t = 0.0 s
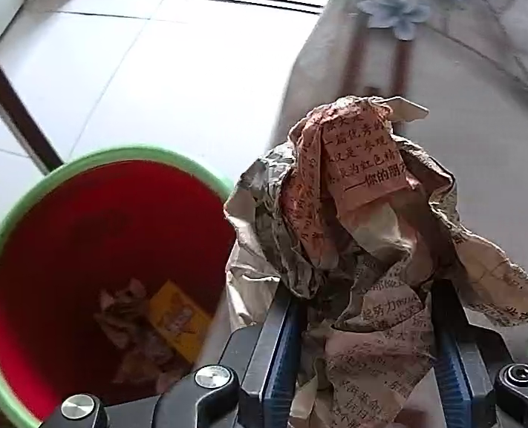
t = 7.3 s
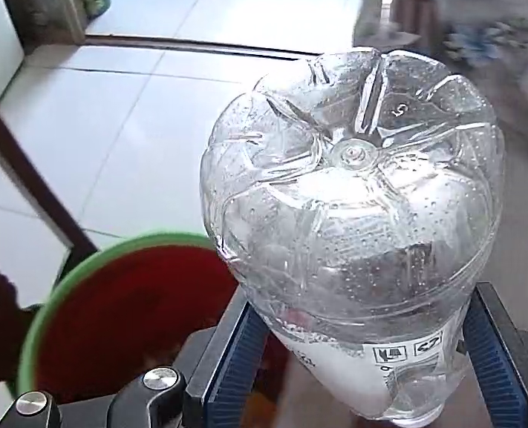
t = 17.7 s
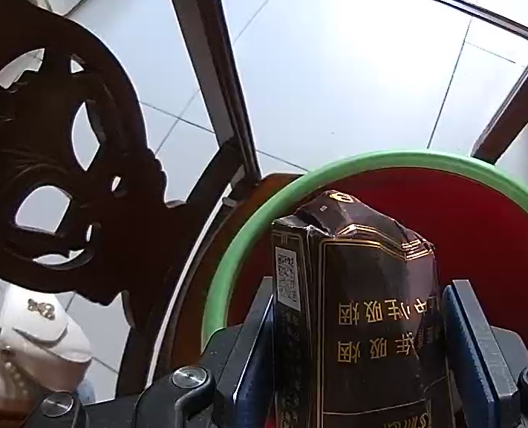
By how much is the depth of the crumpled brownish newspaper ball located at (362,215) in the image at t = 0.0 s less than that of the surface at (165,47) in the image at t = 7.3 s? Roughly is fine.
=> 56 in.
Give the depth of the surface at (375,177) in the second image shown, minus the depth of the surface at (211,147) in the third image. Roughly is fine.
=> -39 in.
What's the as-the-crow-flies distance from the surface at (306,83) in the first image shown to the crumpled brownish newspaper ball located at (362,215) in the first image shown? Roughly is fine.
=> 9 in.
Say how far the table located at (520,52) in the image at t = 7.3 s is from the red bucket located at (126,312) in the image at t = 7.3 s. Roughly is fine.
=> 18 in.
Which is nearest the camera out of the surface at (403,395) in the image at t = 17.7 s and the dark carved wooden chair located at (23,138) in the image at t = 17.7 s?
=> The surface at (403,395) in the image at t = 17.7 s.
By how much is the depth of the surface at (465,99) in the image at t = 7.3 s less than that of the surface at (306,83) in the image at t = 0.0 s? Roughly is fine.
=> 8 in.
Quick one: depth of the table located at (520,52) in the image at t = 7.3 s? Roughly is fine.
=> 14 in.
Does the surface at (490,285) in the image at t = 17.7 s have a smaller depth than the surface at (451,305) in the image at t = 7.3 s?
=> No.
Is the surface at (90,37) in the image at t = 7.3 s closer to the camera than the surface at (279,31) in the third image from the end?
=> No.
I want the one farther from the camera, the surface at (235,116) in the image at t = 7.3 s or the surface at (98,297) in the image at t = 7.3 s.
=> The surface at (98,297) in the image at t = 7.3 s.
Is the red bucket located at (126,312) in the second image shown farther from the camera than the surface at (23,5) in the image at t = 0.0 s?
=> No.
